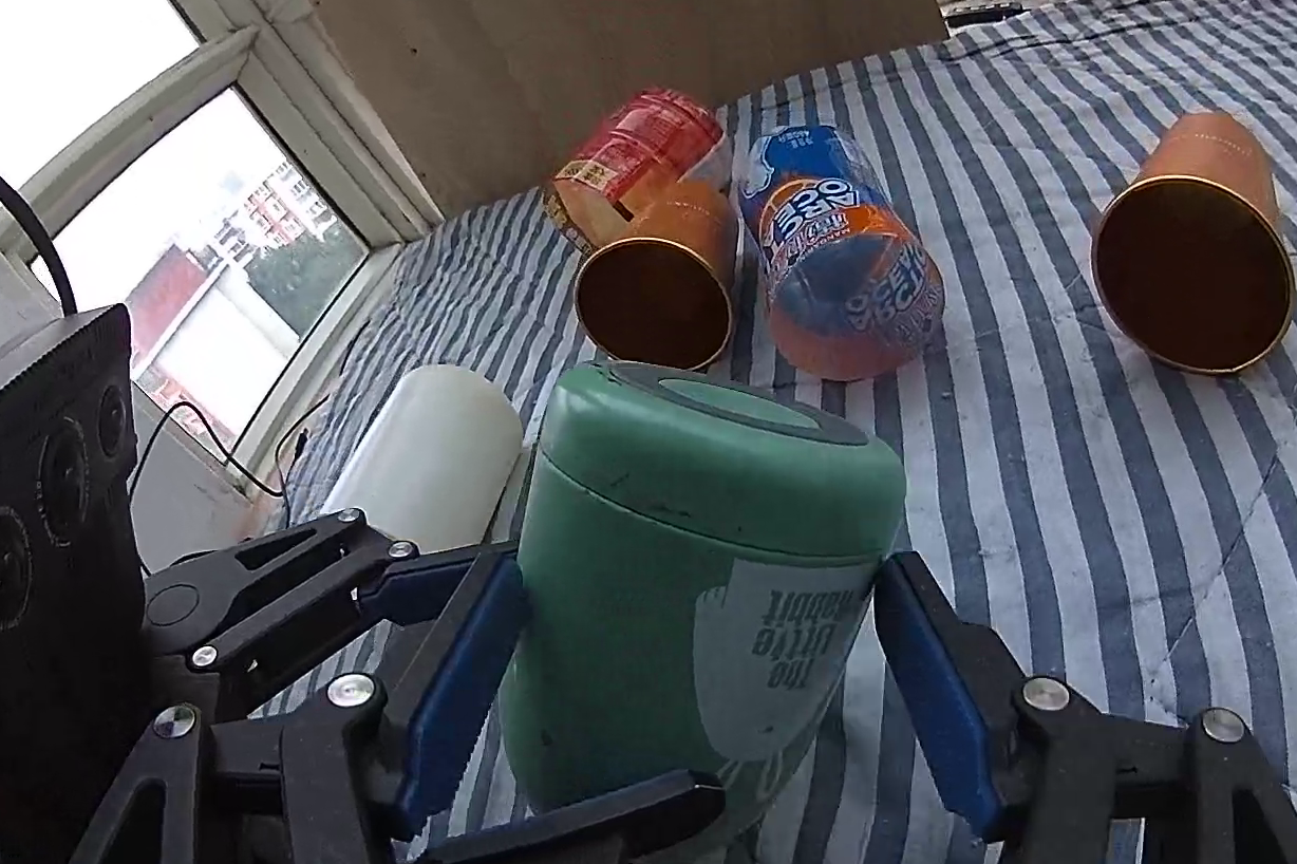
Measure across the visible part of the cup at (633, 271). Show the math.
True size: about 6.8 cm
Endpoints: (580, 270), (732, 275)
Size in pixels = sqrt((732 - 580)^2 + (275 - 270)^2) = 152 px
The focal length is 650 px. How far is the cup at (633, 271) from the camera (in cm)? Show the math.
Depth = focal length * true size / size in pixels = 650 * 6.8 / 152 = 29.1 cm
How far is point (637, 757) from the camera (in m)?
0.106
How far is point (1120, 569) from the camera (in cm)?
15.1
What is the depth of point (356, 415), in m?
0.475
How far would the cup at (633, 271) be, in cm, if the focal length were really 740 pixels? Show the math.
Depth = focal length * true size / size in pixels = 740 * 6.8 / 152 = 33.1 cm
